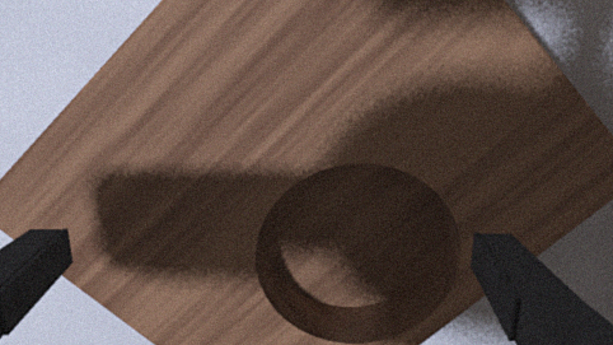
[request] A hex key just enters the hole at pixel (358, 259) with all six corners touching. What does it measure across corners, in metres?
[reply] 0.05
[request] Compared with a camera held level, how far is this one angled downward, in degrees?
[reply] 68
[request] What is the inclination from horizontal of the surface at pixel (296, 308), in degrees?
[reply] 90
